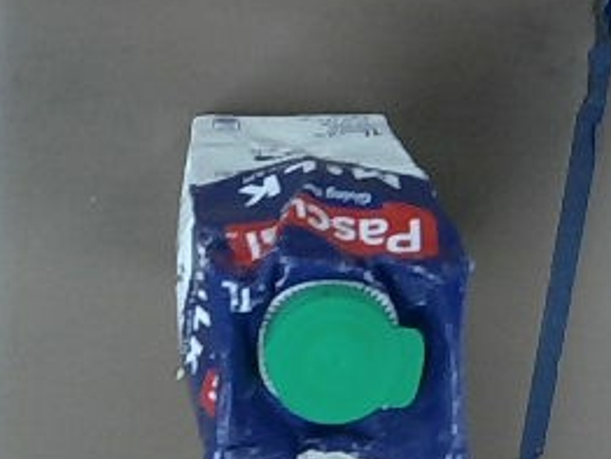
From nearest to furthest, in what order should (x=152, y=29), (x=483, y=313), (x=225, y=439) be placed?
1. (x=225, y=439)
2. (x=152, y=29)
3. (x=483, y=313)

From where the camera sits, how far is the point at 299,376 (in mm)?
244

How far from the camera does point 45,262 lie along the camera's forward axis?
42.7cm

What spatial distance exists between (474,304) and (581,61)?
103mm

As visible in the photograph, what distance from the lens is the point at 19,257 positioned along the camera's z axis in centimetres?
42.6

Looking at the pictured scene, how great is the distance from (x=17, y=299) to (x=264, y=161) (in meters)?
0.146

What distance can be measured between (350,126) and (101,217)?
0.105 meters

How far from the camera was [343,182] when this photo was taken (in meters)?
0.280

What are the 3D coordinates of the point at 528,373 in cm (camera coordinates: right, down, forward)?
(9.0, 5.9, 45.8)

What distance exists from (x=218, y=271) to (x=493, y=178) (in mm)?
212

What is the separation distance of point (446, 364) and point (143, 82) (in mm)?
209

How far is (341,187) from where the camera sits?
27.7 cm

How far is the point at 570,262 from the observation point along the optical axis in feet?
1.465

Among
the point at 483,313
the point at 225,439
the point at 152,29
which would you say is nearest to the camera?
the point at 225,439

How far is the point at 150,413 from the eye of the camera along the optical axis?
44.9 cm

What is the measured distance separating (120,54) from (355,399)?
20.9cm

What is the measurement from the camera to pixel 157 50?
0.409 m

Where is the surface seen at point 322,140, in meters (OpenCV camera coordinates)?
(0.006, -0.031, 0.383)

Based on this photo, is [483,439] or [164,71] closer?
[164,71]

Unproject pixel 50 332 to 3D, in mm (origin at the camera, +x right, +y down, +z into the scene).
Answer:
(-104, 42, 435)

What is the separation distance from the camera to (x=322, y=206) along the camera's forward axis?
10.62 inches

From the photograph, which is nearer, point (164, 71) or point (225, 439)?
point (225, 439)

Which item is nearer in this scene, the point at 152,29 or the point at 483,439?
the point at 152,29
